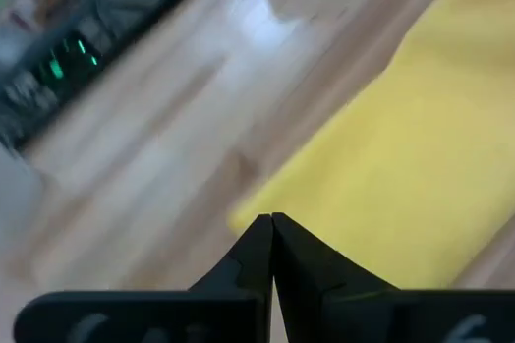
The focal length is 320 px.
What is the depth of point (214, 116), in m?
0.282
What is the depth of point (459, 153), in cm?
14.0
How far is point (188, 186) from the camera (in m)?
0.248
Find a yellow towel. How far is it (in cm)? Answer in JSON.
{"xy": [406, 183], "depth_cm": 14.5}
